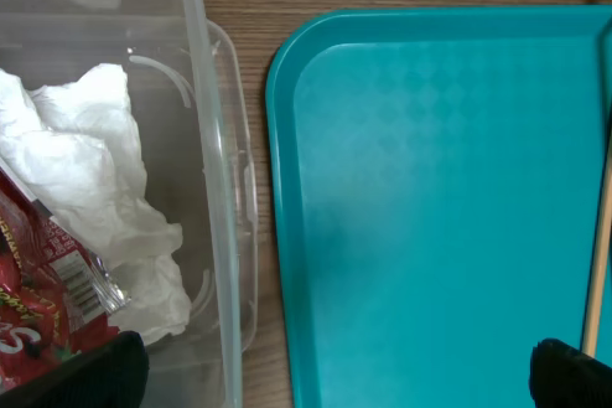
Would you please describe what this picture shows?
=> A clear plastic container holding a red wrapper and crumpled white paper sits beside a teal tray with a thin wooden stick at its right side, with dark gripper tips at the bottom of the view.
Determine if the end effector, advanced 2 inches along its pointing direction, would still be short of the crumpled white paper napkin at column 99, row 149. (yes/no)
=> Yes
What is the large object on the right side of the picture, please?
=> A teal tray
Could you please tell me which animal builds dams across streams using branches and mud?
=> The beaver
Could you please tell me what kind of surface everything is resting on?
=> Everything is resting on a brown surface with a wood-grain look.
